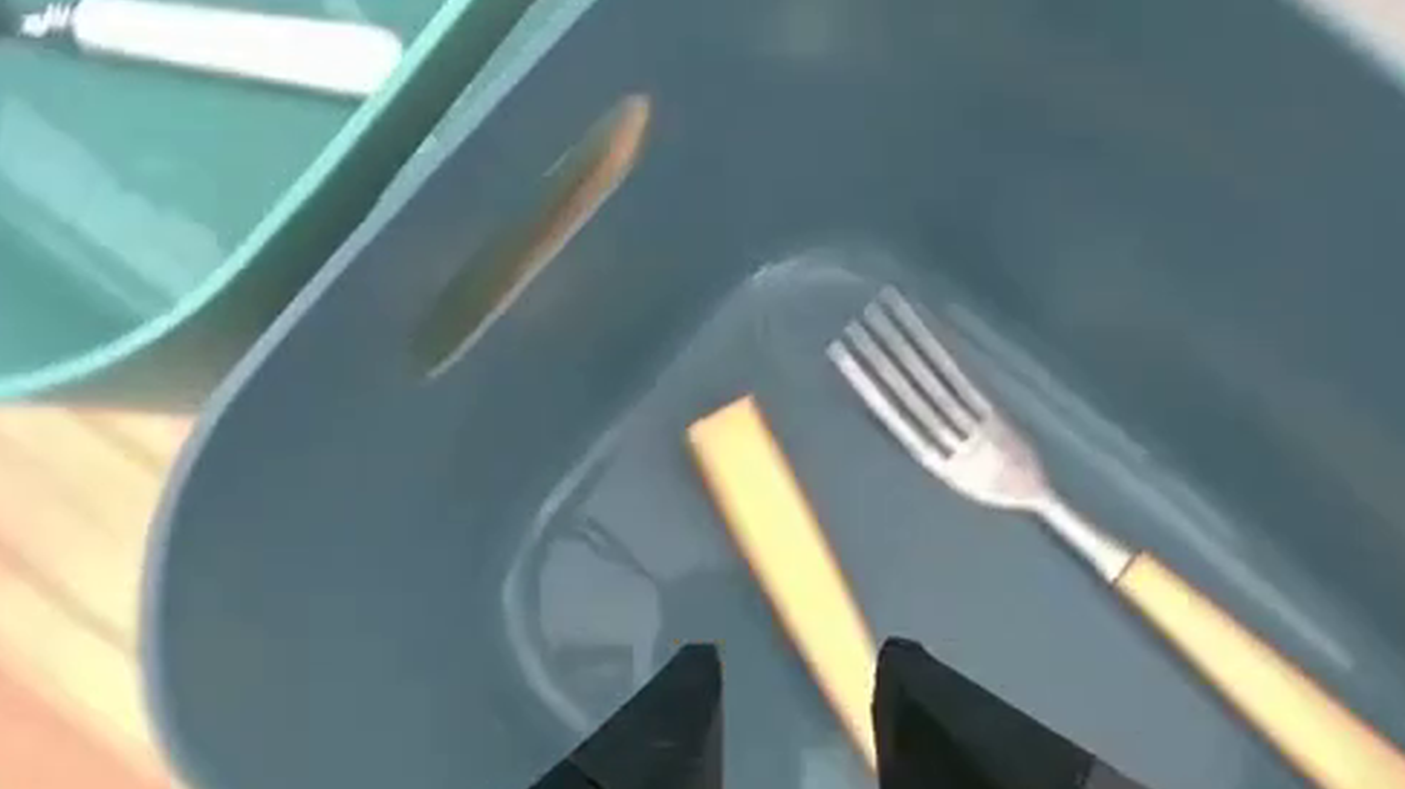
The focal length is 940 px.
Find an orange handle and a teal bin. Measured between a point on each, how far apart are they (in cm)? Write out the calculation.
Orange handle: at (1325, 741), depth ≈ 23.0 cm
Teal bin: at (85, 206), depth ≈ 25.0 cm
Gap in the image plane ≈ 35.0 cm
Depth gap = 25.0 - 23.0 = 2.0 cm
Total distance = sqrt(gap in the image plane^2 + depth gap^2) = sqrt(35.0^2 + 2.0^2) = 35.1 cm
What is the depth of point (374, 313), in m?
0.140
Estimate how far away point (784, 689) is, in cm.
23.9
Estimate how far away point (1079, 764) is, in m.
0.075
